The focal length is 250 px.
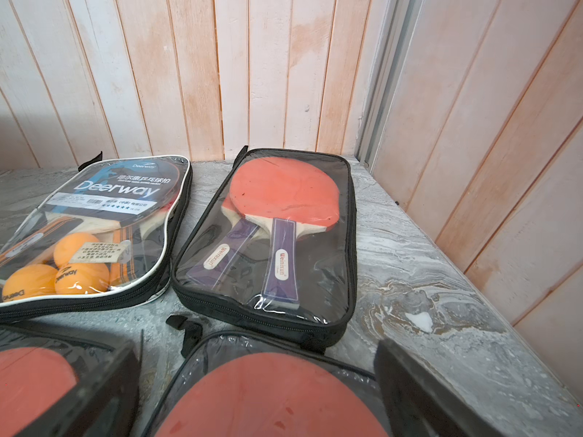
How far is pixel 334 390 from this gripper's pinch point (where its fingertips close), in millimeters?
94

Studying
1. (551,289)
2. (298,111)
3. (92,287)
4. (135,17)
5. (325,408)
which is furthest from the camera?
(298,111)

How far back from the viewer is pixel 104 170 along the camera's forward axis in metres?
0.35

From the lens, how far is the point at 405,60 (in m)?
0.42

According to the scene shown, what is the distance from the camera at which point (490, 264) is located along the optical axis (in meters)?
0.32

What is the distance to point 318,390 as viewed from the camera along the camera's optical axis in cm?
16.1

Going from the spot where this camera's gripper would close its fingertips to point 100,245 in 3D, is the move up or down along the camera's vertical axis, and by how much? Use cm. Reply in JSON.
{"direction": "up", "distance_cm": 2.5}

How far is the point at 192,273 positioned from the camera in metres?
0.21

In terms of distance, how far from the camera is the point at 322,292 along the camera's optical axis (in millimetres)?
217

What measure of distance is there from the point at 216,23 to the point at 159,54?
0.10 metres

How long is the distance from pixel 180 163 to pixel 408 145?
37.4cm

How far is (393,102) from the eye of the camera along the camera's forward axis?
45.9cm

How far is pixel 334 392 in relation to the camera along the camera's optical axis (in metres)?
0.16

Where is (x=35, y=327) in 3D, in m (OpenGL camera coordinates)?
(-0.220, -0.088, -0.185)

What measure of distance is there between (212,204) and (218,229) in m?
0.05

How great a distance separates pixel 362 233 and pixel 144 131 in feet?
1.34

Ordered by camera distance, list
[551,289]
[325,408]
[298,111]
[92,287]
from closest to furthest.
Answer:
[325,408] < [92,287] < [551,289] < [298,111]

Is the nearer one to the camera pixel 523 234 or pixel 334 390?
pixel 334 390

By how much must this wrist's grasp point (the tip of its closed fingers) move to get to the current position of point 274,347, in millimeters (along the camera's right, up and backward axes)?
(-3, -42, -92)

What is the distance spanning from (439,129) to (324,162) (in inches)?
6.37

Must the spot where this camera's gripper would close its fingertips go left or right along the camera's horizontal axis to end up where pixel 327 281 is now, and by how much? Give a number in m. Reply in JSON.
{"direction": "right", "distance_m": 0.042}

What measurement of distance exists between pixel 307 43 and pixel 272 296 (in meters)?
0.39

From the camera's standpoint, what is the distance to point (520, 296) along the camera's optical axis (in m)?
0.29

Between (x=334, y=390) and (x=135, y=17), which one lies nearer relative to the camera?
(x=334, y=390)

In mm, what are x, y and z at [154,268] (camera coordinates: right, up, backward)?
(-126, -43, -210)

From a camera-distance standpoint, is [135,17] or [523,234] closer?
[523,234]

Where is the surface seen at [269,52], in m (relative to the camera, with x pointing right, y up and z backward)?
(-0.040, 0.259, -0.404)
